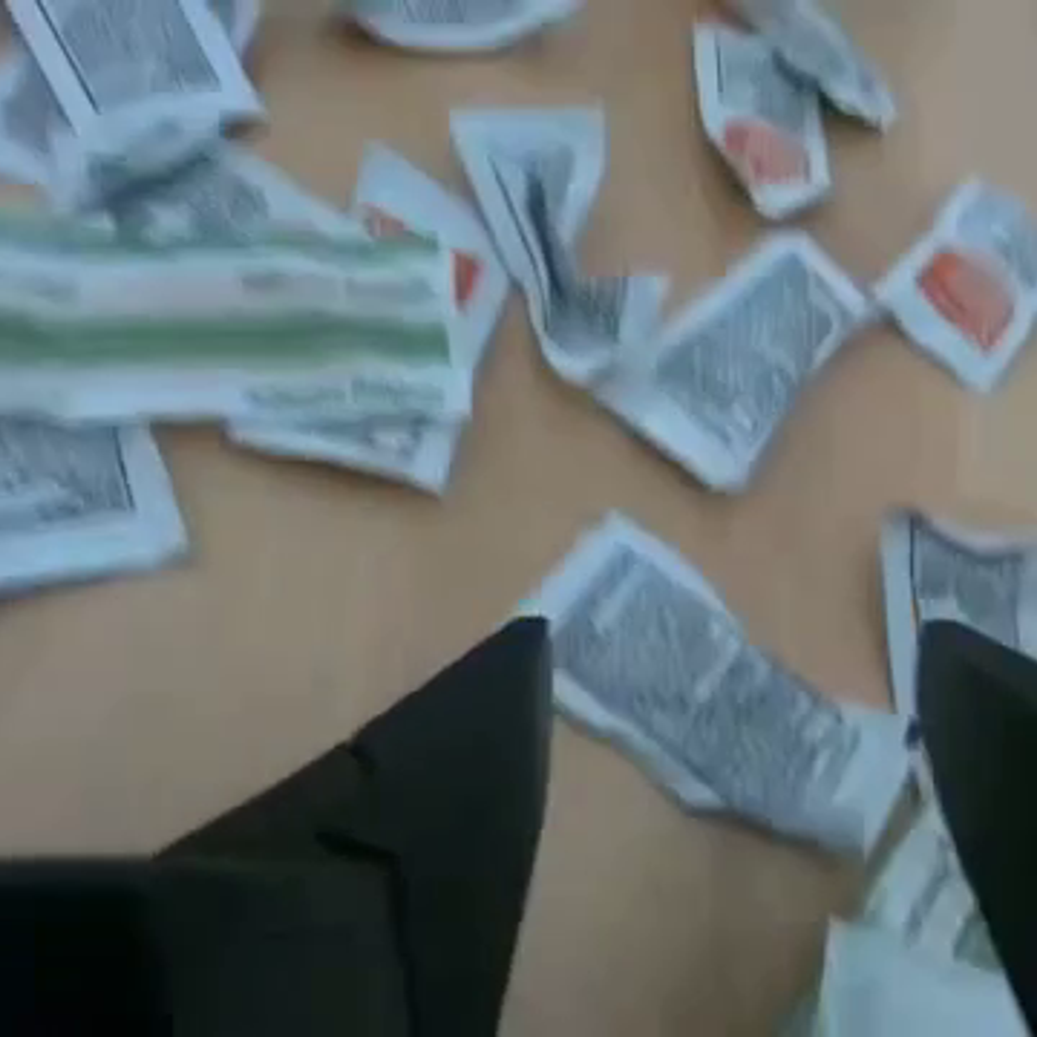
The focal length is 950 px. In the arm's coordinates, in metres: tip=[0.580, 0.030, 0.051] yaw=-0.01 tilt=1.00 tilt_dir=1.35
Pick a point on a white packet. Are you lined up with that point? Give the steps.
White packet: pixel (770, 753)
Spot straight below the gripper: (632, 776)
Gap right in the image ≈ 0.022 m
Gap up in the image ≈ 0.006 m
Image right, in the arm's axes = (cos(yaw), sin(yaw)) = (cos(-0.01), sin(-0.01)) = (1.000, -0.010)
Image up, in the arm's axes = (-sin(yaw), cos(yaw)) = (0.010, 1.000)
Move = gap right * image right + gap up * image up = 0.022 * (1.000, -0.010) + 0.006 * (0.010, 1.000) = (0.022, 0.006) m
Goal = tip + move = (0.580, 0.030) + (0.022, 0.006) = (0.602, 0.036) m
Distance to move = sqrt(0.022^2 + 0.006^2) = 0.023 m
Lined up (within 0.02 m)? 0.023 >= 0.02, so no
